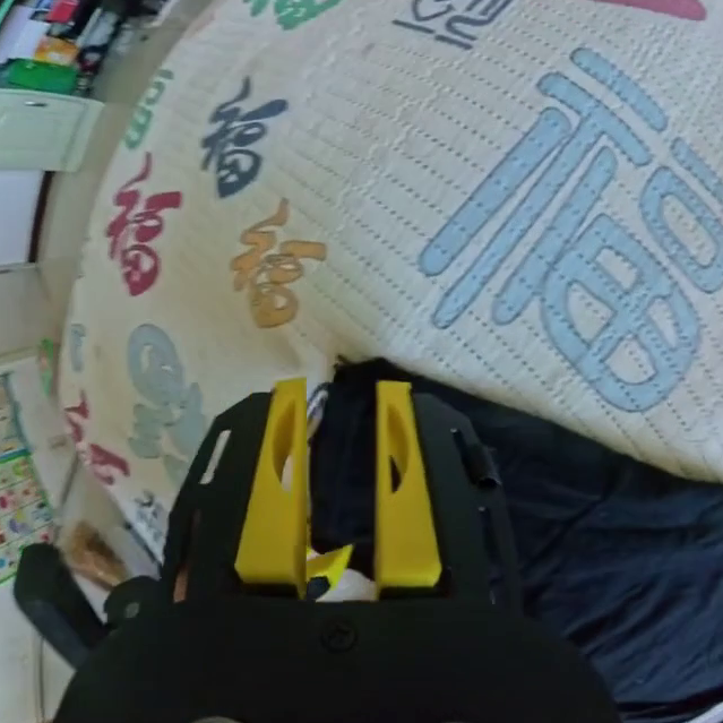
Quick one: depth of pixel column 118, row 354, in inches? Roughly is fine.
About 11 in

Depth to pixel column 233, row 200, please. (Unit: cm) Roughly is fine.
About 18 cm

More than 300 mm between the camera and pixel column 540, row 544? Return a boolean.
False

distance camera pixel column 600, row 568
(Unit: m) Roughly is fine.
About 0.13 m

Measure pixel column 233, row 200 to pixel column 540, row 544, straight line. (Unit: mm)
About 278 mm

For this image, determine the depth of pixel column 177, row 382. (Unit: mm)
About 238 mm

